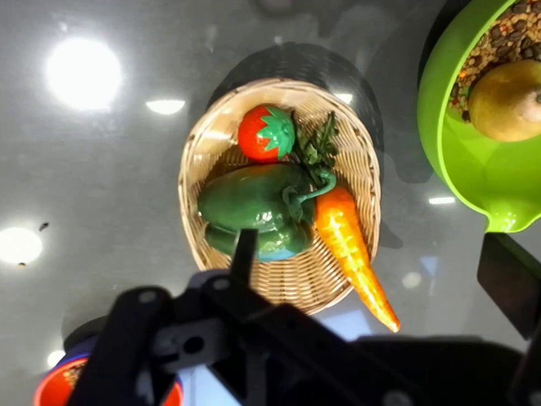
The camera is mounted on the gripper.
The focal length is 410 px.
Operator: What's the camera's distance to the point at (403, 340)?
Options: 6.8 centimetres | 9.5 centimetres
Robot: 9.5 centimetres
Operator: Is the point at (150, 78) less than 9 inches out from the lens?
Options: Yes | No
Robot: No
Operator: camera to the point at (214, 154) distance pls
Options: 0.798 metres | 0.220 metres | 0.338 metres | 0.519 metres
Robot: 0.338 metres
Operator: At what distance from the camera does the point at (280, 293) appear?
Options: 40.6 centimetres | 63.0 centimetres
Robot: 40.6 centimetres
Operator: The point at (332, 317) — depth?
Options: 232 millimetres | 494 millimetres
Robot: 494 millimetres
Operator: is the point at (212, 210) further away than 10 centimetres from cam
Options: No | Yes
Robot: Yes
